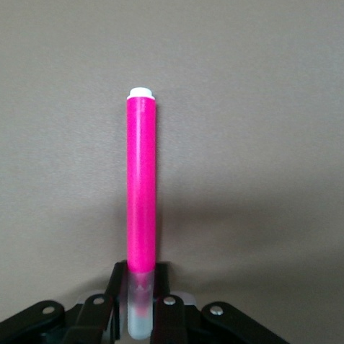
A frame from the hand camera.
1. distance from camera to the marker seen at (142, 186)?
Approximately 13.9 cm
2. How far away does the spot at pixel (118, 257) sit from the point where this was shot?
Approximately 15.4 cm
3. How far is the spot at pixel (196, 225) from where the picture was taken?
Approximately 14.9 cm
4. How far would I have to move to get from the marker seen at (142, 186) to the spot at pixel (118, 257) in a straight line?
Approximately 4.5 cm
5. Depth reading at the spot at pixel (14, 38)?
Approximately 14.4 cm
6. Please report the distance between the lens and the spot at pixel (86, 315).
Approximately 10.5 cm
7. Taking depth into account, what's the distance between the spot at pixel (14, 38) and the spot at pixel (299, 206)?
Approximately 17.4 cm
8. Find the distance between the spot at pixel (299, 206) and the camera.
Approximately 14.7 cm
